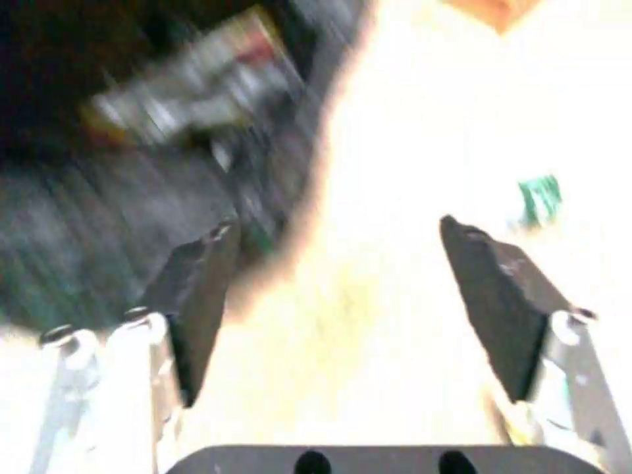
delta depth pixel column 588, row 135 vs pixel column 333, row 349?
Answer:
14.9 cm
delta depth pixel column 505, row 174 vs pixel column 396, row 326?
Answer:
10.7 cm
